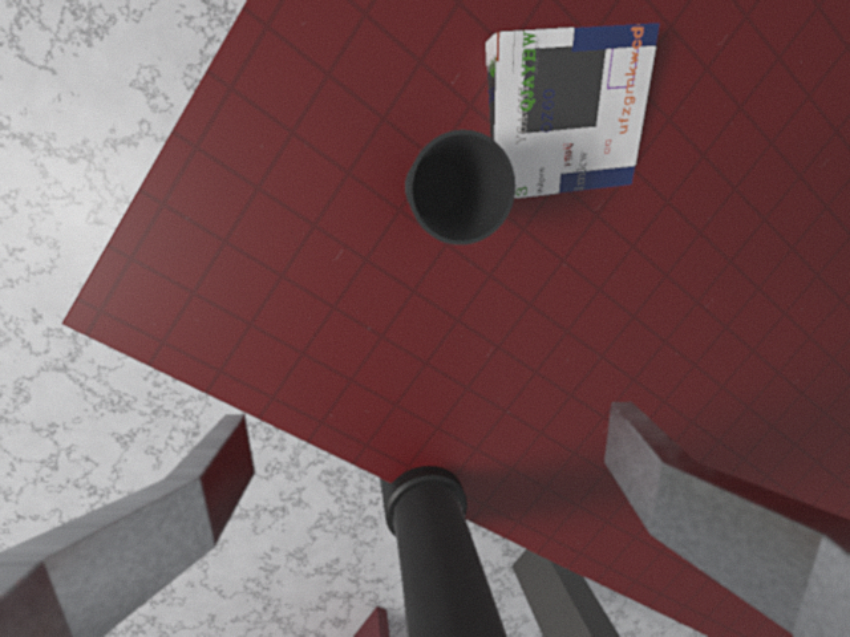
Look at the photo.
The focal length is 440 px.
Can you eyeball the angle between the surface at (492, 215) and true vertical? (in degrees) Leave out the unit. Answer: 7
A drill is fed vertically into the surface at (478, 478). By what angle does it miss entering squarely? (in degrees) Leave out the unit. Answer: 0
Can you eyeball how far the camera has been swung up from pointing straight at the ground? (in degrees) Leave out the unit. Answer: 20
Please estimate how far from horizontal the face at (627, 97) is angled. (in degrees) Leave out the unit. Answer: 12
